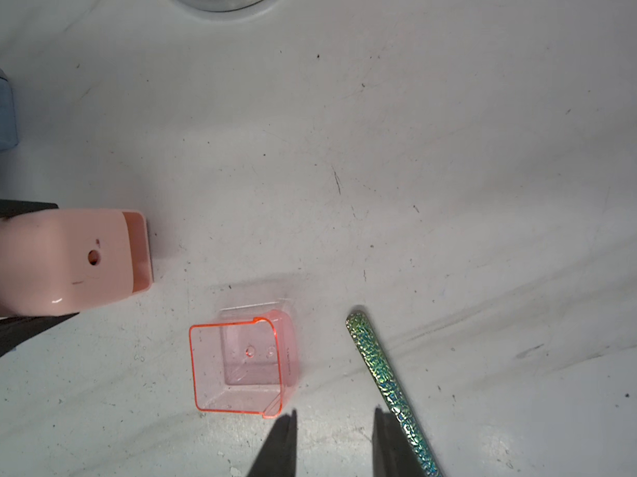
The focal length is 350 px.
Q1. how far from the iridescent handle located at 357,322 are the gripper tips right now
A1. 12.6 cm

